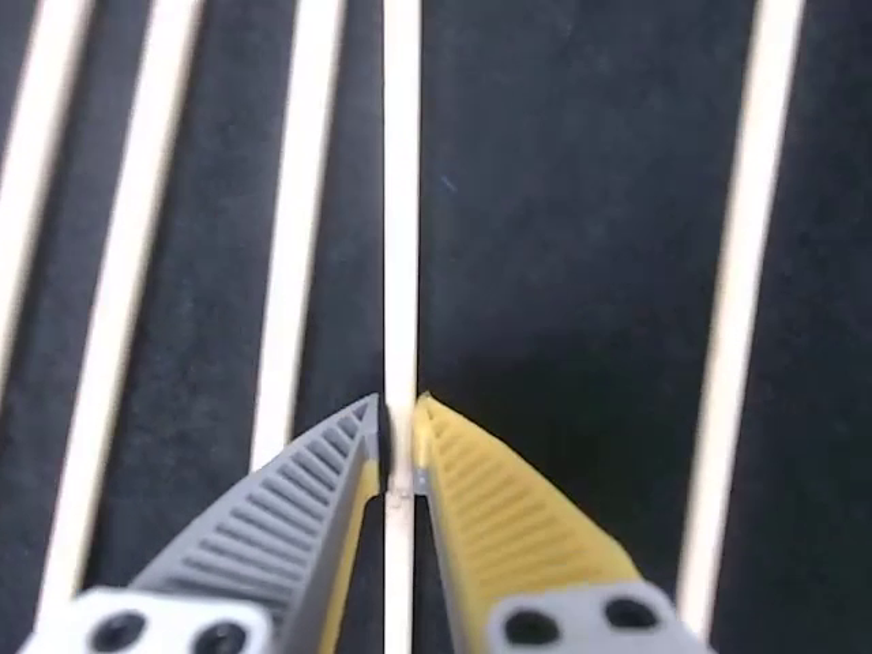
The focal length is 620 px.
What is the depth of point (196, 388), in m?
0.150
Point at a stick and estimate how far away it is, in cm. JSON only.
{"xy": [173, 21], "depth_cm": 13.0}
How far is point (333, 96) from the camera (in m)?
0.133
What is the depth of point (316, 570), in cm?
8.8
